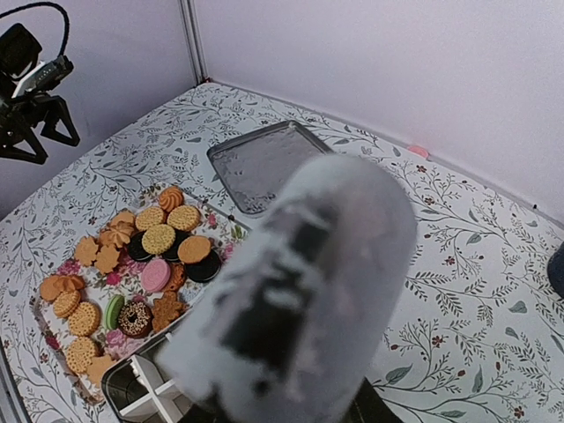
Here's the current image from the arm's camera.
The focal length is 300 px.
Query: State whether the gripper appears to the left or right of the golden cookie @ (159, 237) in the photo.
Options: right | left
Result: right
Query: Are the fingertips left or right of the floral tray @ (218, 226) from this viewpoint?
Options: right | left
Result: right
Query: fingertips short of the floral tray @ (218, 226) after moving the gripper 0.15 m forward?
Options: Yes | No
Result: Yes
